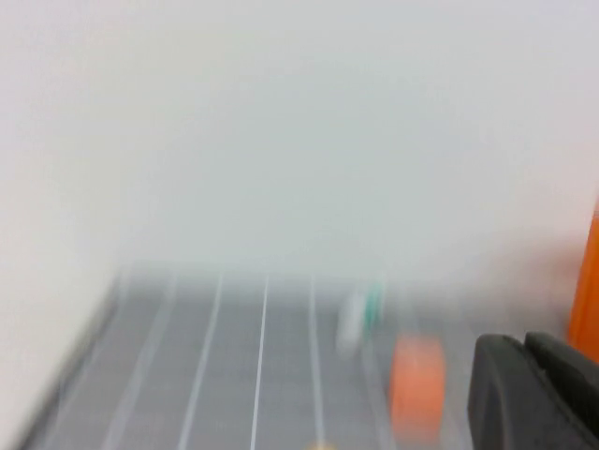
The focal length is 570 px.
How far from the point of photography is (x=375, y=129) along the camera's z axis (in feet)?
1.895

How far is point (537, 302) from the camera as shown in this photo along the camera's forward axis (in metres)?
0.651

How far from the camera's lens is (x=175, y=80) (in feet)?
1.818

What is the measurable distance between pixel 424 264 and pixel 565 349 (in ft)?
1.780

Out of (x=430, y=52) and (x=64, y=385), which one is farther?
(x=430, y=52)

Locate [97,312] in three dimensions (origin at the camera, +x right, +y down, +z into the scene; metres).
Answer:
(-0.180, 0.068, 0.520)

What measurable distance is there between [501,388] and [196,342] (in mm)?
428

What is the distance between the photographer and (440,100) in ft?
1.866

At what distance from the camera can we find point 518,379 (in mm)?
91

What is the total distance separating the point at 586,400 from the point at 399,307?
51.6 centimetres

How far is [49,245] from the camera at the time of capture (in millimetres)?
605

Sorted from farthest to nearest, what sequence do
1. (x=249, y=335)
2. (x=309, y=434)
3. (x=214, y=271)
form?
(x=214, y=271) > (x=249, y=335) > (x=309, y=434)

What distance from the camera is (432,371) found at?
46.8cm

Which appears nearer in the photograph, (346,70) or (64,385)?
(64,385)

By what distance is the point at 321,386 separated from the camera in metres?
0.461

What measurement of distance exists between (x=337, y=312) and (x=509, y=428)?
496 millimetres

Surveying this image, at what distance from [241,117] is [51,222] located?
23.0 centimetres

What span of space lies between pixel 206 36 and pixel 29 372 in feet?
1.092

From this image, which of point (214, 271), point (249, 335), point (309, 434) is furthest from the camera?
point (214, 271)

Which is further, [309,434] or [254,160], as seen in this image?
[254,160]

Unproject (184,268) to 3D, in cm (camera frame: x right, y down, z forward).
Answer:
(-12.2, 3.4, 62.1)

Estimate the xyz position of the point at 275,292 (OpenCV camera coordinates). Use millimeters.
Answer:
(-22, 57, 596)

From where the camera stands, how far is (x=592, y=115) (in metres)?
0.578
